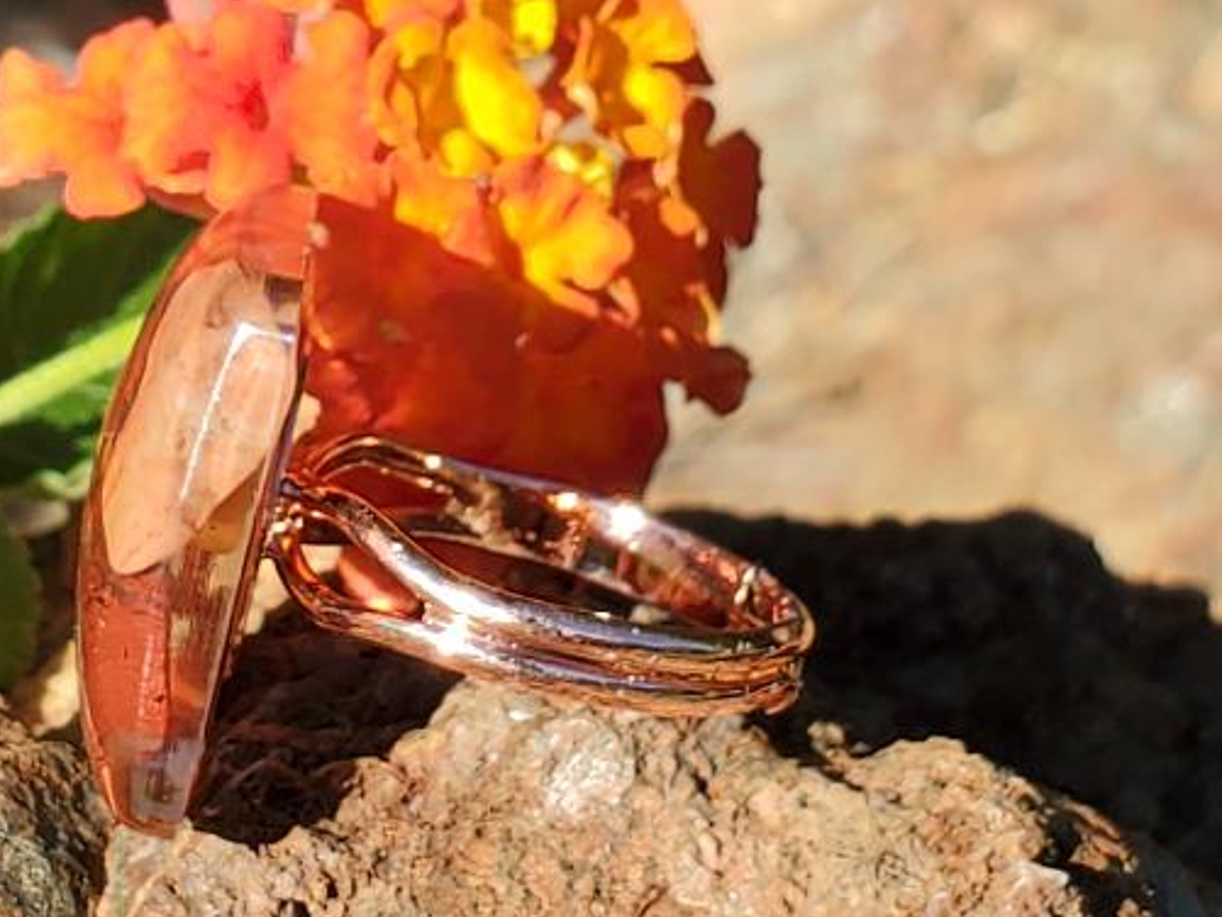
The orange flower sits 18.3 centimetres from the camera.
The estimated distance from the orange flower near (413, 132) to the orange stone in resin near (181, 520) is 2.0 centimetres.
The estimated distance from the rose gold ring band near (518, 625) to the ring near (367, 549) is 0.9 centimetres.
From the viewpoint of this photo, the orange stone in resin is 17.4 centimetres away.
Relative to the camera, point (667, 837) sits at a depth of 17.7 centimetres.
